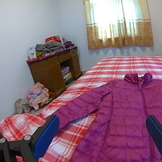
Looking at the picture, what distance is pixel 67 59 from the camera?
237.9 centimetres

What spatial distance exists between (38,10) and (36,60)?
1.389m

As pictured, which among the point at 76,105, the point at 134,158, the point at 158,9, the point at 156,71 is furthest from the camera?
the point at 158,9

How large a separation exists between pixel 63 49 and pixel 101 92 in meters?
1.967

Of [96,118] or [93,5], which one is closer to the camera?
[96,118]

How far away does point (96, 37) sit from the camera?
2.388m

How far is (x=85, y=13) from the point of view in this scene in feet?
7.377

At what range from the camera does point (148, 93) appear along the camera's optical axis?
414 mm

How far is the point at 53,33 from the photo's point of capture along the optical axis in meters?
2.649

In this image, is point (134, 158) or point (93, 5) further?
point (93, 5)

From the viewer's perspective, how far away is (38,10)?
2053mm

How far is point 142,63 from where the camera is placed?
952 mm

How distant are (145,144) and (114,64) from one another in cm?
93.6

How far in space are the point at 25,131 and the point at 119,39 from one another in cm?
238.4

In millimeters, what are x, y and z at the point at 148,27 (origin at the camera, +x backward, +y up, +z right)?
(-1710, 1202, 1372)

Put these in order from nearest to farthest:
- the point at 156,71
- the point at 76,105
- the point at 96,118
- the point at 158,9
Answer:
the point at 96,118, the point at 76,105, the point at 156,71, the point at 158,9

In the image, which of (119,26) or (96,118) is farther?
(119,26)

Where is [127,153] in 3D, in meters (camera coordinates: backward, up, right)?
(-0.213, -0.197, 0.115)

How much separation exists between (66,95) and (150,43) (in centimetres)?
216.1

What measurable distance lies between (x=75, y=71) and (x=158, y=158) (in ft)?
8.563

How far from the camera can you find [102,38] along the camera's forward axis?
7.624ft

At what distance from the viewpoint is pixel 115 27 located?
2082 mm

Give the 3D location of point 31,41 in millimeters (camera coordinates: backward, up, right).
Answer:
(-2057, 865, -1136)
